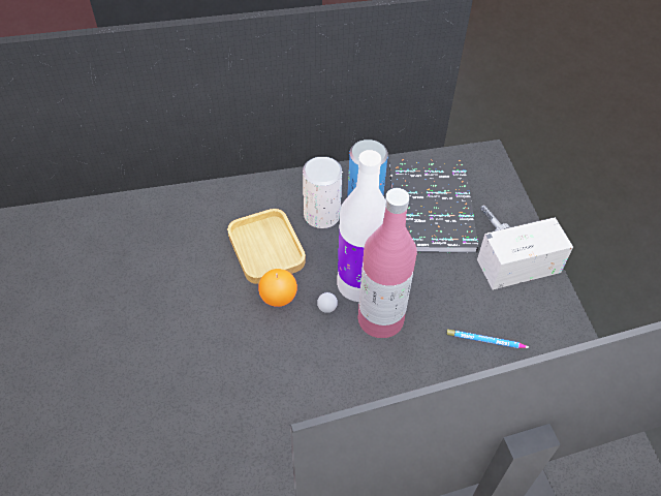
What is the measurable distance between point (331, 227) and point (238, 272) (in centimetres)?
18.6

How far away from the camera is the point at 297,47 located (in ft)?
4.88

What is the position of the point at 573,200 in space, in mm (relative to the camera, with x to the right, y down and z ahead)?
(783, -152, 2276)

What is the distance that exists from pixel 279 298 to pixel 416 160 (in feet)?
1.36

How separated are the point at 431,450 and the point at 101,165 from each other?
117.3 centimetres

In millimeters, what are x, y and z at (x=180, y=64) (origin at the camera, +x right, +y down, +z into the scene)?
(-305, -373, 1464)

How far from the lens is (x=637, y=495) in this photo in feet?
3.28

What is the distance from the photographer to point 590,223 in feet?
7.28

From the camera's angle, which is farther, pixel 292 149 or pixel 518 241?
pixel 292 149

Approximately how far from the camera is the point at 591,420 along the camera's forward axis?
80.7cm

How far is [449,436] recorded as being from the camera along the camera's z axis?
706 mm

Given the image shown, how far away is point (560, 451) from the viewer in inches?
34.31

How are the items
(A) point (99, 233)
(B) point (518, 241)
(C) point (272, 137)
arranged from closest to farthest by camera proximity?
1. (B) point (518, 241)
2. (A) point (99, 233)
3. (C) point (272, 137)

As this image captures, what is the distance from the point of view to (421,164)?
1.36 meters

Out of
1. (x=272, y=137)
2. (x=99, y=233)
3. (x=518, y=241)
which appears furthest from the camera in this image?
(x=272, y=137)

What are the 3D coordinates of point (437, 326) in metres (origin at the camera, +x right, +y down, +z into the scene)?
(0.175, 0.127, 1.162)

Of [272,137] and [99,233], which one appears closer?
[99,233]

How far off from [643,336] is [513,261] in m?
0.51

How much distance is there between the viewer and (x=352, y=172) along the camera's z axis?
48.89 inches

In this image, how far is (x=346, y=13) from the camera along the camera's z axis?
1.45 meters

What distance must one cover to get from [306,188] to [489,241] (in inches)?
12.55

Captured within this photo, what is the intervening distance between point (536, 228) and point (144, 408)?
0.69 m
